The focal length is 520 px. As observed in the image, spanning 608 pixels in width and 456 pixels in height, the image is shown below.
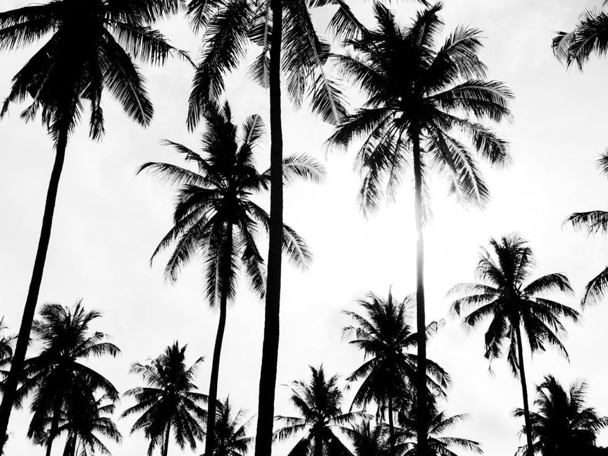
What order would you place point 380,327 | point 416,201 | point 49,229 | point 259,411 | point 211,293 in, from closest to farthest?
point 259,411 → point 49,229 → point 416,201 → point 211,293 → point 380,327

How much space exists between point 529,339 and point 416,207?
1390 cm

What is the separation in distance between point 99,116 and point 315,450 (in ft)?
70.5

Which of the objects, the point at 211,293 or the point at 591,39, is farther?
the point at 211,293

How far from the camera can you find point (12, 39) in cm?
1288

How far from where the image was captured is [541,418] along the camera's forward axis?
27352 millimetres

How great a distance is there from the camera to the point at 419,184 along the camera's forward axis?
15166 mm

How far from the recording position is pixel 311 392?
29.6m

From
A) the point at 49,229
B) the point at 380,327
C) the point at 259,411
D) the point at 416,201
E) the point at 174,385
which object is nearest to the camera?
the point at 259,411

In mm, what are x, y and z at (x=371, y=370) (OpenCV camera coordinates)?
(3466, 7319, 26596)

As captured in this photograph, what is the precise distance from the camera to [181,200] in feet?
62.4

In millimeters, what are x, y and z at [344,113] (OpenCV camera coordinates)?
(1014, -2868, 13008)

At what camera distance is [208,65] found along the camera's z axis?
12202 millimetres

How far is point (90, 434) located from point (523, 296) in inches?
1083

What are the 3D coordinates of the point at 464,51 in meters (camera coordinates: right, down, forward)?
(4.90, -5.40, 15.89)

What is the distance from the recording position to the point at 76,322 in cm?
2760

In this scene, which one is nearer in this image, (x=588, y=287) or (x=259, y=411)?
(x=259, y=411)

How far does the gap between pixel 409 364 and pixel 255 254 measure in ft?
37.9

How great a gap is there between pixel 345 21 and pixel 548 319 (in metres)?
19.1

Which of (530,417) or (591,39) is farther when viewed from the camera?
(530,417)

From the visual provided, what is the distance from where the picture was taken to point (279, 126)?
10242 mm

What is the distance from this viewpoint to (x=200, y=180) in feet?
63.8

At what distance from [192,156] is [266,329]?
12093mm
